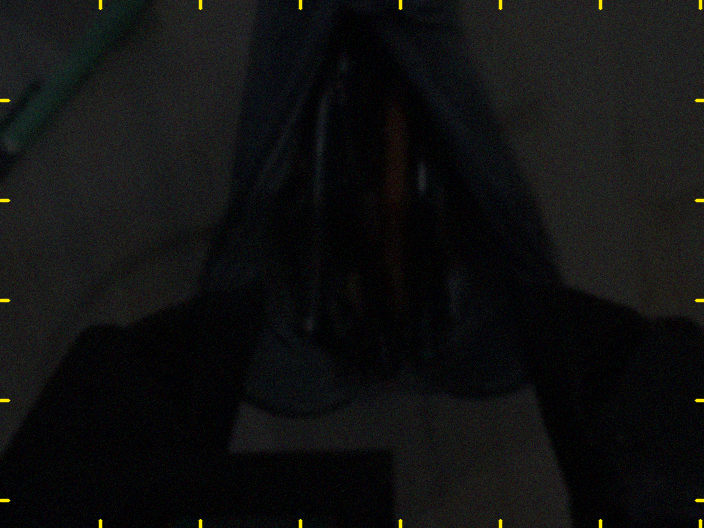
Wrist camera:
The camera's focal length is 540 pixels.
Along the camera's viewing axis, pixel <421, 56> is 183 mm out.
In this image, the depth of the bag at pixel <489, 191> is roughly 196 mm.
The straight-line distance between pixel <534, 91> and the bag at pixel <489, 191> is 110 mm.
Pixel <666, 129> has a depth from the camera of 281 mm.
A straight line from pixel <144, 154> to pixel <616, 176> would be 247 mm long.
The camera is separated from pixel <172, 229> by 278 mm.
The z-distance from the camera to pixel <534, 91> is 274 mm.
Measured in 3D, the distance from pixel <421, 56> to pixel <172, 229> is 159 mm.
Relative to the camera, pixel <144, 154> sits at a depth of 272 mm.
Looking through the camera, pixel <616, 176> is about 284 mm away.
